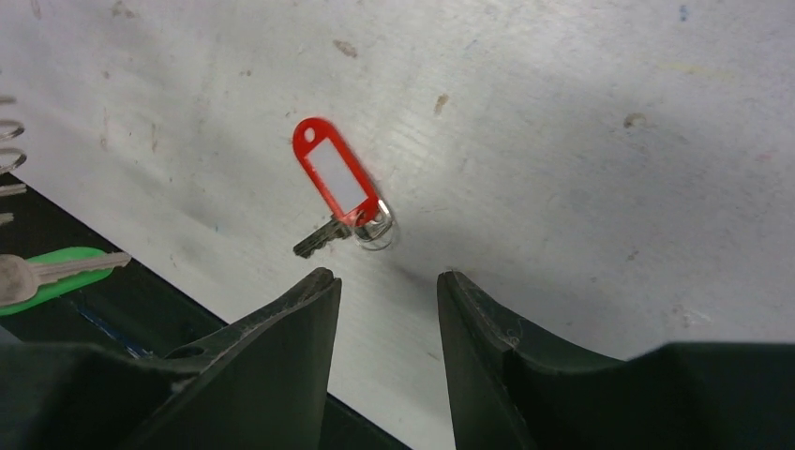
Operator: In the camera's view, should the gripper head left or right to get from the red-tagged key located at (326,158) to the silver key located at (25,276)?
Robot: left
Operator: Scanning the photo from top to bottom, which of the silver key located at (25,276) or the red-tagged key located at (326,158) would you reach first?
Robot: the red-tagged key
Operator: Suppose the silver key located at (25,276) and the red-tagged key located at (326,158) switched positions. On which side of the silver key located at (25,276) would the red-tagged key located at (326,158) then be, right or left?
Robot: left
Operator: In pixel coordinates with the origin at the top-left and y increasing downward, which has the larger y value: the red-tagged key located at (326,158) or the silver key located at (25,276)?
Robot: the silver key
